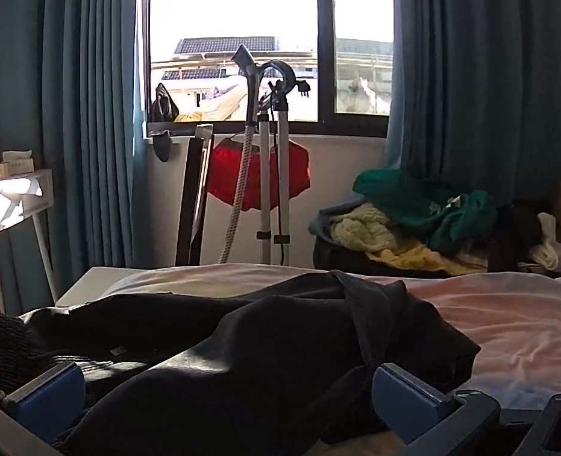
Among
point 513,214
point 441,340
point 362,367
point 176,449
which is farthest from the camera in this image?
point 513,214

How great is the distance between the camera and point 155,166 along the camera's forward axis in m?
1.97

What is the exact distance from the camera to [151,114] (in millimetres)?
2021

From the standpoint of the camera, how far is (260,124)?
148.7cm

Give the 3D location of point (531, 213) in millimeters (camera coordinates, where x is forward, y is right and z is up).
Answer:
(1601, 1002, 73)

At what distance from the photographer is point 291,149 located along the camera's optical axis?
1.61 metres

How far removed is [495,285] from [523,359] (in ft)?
0.77

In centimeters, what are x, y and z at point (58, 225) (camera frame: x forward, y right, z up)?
(191.1, -101.6, 2.3)

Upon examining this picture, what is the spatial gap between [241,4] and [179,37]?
1.132 ft

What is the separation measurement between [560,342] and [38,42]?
222.5 centimetres

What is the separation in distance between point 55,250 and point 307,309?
179.5cm

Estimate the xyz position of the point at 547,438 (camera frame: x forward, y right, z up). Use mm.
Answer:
(73, 56, -41)

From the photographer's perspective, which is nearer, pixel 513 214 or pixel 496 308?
pixel 496 308

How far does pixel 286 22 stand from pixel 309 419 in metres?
1.98

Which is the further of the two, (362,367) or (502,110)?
(502,110)

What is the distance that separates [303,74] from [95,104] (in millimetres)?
961

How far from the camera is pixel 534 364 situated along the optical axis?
622 mm

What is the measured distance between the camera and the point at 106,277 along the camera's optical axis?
4.790ft

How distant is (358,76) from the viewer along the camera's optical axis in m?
2.03

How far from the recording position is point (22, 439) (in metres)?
0.07

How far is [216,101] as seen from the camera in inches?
83.26

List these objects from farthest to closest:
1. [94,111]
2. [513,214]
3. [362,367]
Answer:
[94,111] → [513,214] → [362,367]
